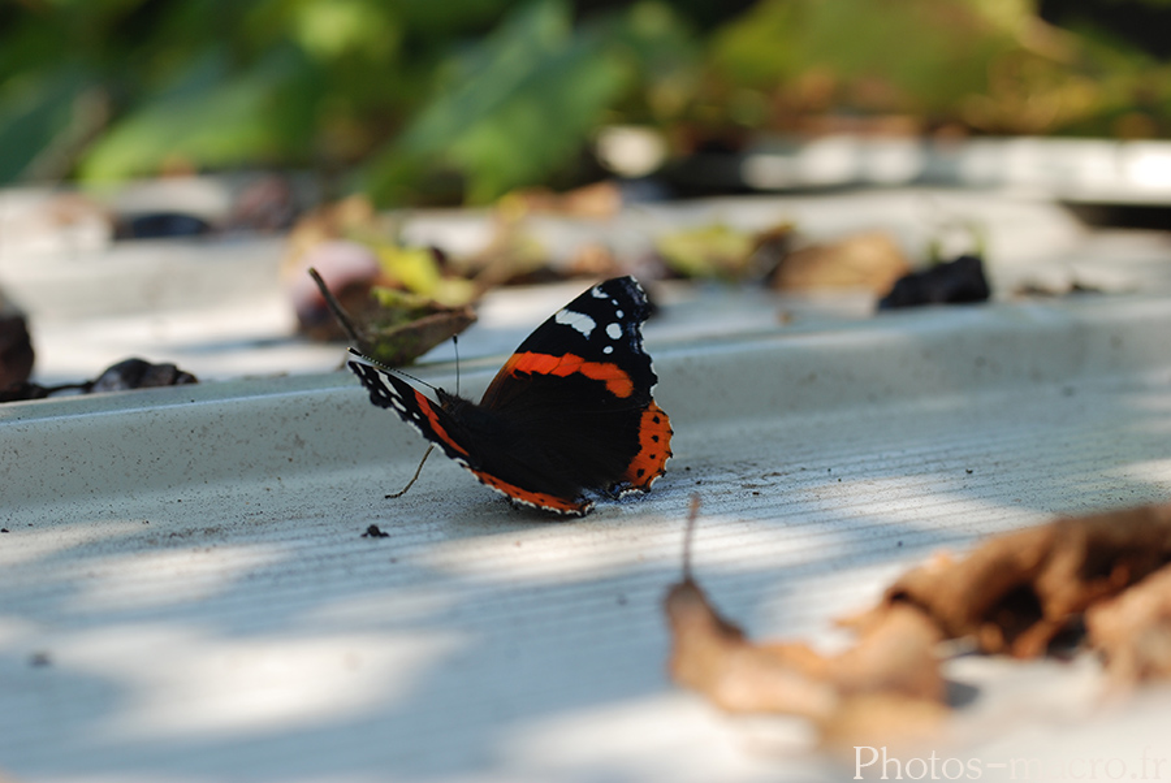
Which one is less deep in the scene, the red admiral butterfly at (552, 407) or the dead leaf fragment at (811, 675)? Answer: dead leaf fragment
I'm wondering how far the red admiral butterfly at (552, 407) is from the dead leaf fragment at (811, 675). (Unit: centimetres) Answer: 7.1
